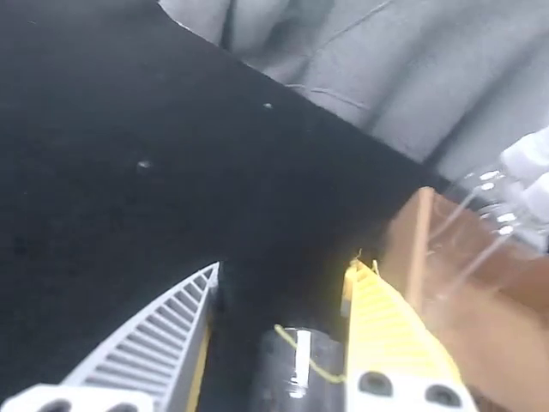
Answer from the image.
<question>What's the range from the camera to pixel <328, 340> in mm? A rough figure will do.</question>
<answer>Approx. 193 mm.</answer>
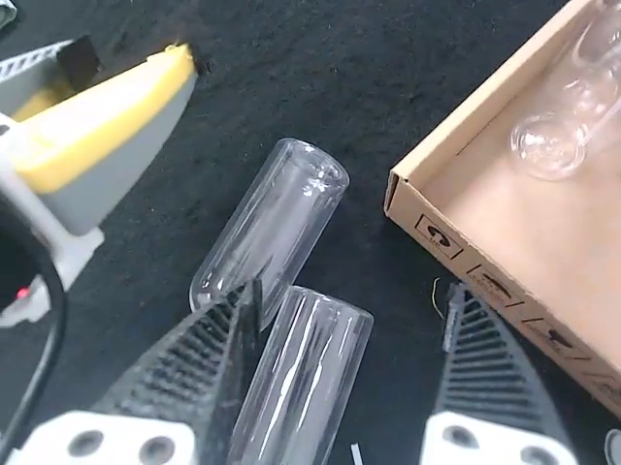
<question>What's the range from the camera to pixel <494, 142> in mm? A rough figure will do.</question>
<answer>Approx. 236 mm.</answer>
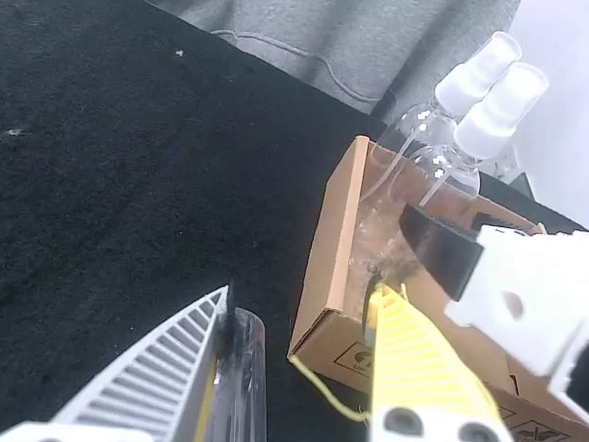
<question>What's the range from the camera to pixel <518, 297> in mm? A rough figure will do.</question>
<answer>Approx. 139 mm.</answer>
